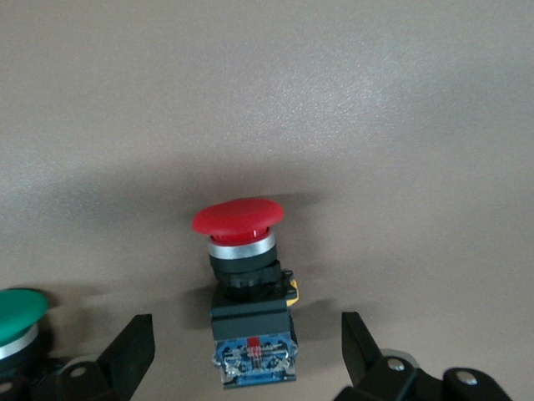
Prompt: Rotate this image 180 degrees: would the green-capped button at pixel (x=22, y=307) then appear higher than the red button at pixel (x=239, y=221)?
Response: yes

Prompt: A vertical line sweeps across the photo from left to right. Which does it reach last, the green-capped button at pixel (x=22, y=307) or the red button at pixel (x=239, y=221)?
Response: the red button

